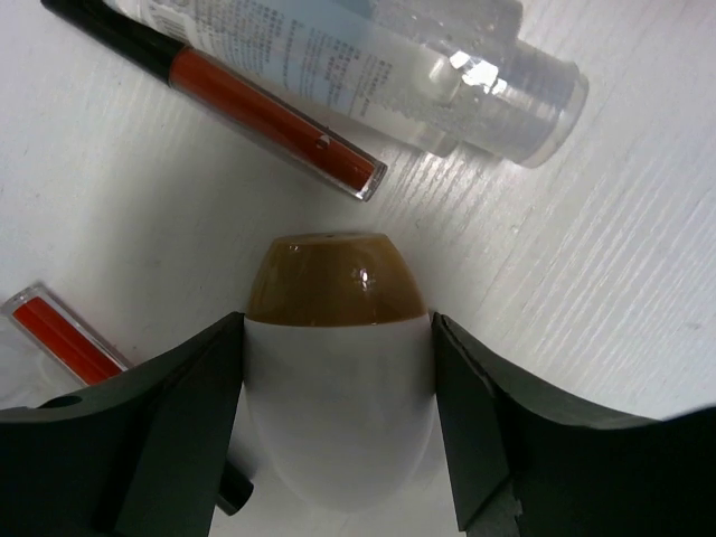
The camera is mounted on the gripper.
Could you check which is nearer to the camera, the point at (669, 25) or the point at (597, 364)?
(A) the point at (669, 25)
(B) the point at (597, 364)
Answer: A
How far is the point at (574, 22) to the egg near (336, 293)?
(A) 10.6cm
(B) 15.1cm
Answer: A
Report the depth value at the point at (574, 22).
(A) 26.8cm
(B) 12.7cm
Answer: B
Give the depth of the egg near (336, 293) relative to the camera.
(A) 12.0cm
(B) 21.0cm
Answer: A
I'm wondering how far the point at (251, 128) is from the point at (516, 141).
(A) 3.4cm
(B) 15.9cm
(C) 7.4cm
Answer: C
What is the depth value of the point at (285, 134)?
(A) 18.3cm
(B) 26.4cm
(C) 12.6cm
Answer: C
